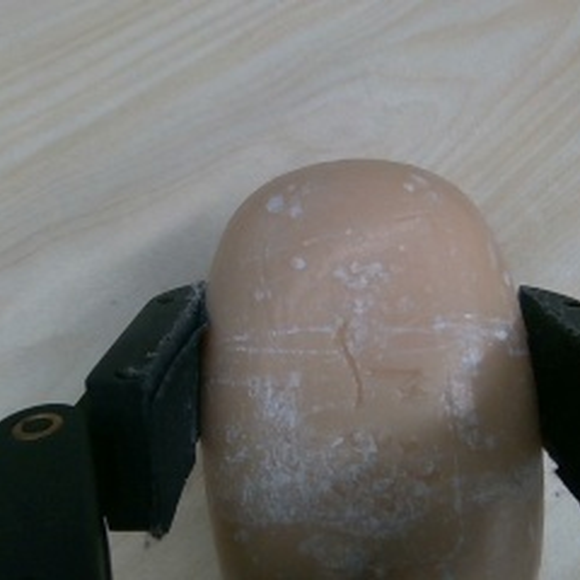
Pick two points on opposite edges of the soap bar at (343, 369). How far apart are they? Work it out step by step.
True size ≈ 5.1 cm
Endpoints: (204, 369), (528, 369)
Size in the image = 528 - 204 = 324 px
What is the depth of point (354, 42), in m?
0.173
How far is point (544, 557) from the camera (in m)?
0.140
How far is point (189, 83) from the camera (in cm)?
16.2
